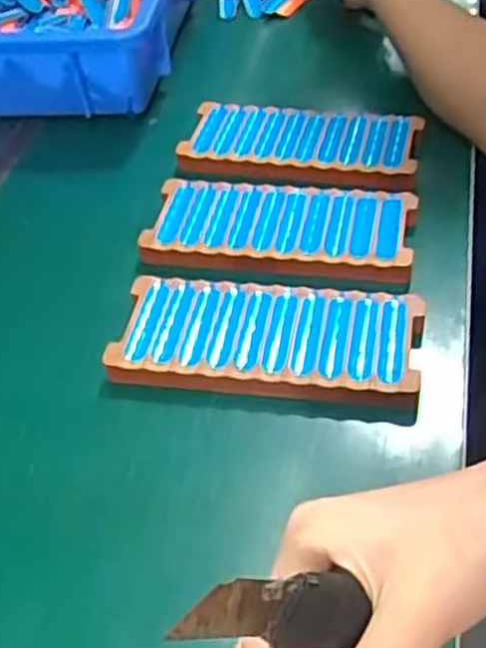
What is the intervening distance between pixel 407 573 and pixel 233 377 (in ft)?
0.721

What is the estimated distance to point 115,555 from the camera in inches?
14.95

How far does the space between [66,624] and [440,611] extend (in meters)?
0.206

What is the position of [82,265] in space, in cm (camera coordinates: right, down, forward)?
(-11.1, -4.0, 54.5)

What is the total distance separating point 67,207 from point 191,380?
211 millimetres

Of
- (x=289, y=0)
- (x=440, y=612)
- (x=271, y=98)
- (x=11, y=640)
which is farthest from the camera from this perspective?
(x=289, y=0)

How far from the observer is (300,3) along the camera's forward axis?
2.613 ft

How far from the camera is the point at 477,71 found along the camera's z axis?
1.900 ft

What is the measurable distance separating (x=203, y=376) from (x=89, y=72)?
0.314m

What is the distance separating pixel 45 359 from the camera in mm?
489

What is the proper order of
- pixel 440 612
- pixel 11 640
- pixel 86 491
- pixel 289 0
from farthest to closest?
pixel 289 0 > pixel 86 491 > pixel 11 640 > pixel 440 612

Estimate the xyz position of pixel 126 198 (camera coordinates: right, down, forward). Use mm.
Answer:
(-85, -91, 578)

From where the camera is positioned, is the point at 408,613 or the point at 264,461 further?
the point at 264,461

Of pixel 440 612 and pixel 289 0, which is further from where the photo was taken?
pixel 289 0

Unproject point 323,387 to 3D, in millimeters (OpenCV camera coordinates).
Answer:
(43, 34, 421)

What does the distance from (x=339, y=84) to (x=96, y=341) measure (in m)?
0.359

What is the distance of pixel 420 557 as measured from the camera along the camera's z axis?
220mm

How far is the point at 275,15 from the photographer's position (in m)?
0.792

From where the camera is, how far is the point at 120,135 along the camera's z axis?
2.086 feet

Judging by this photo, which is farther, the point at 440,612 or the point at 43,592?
the point at 43,592

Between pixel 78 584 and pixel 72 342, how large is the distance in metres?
0.169

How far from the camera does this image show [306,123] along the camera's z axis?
59.8 centimetres

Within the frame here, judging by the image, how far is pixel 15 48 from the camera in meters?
0.611
